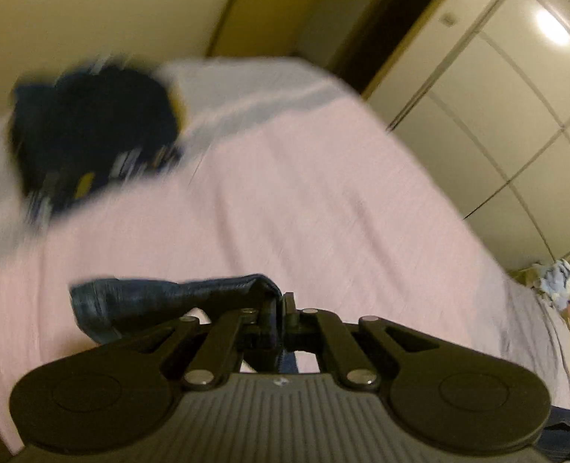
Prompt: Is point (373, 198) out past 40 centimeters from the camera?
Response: Yes.

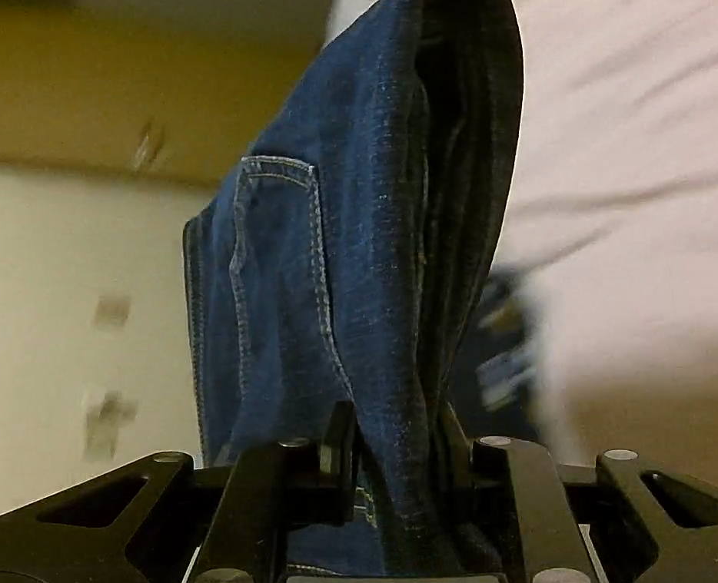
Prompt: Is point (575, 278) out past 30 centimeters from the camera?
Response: Yes.

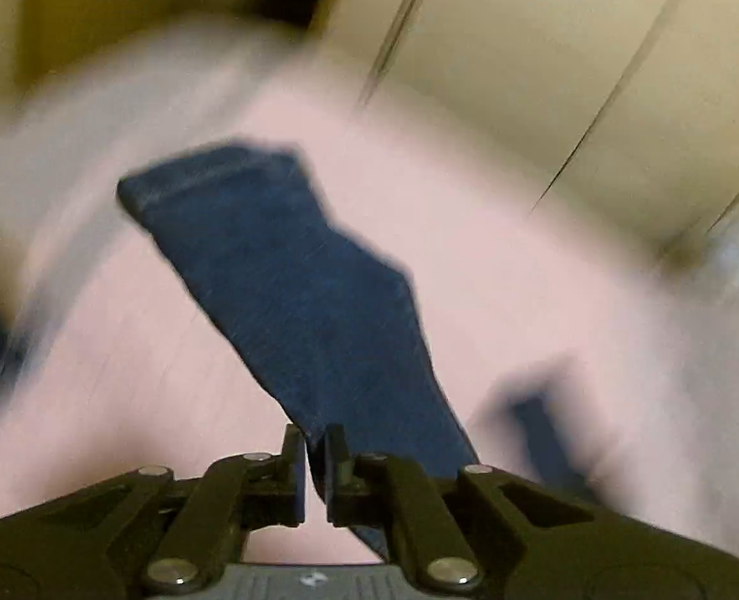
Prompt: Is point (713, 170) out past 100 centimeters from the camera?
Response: Yes.

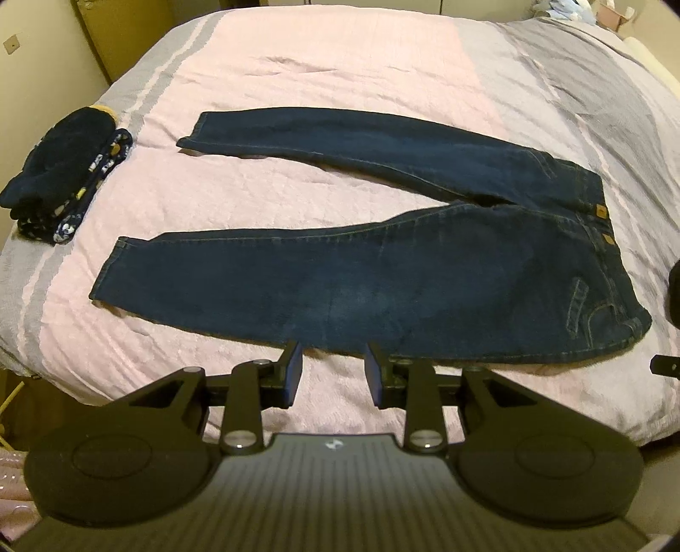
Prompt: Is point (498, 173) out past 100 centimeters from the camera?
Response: No.

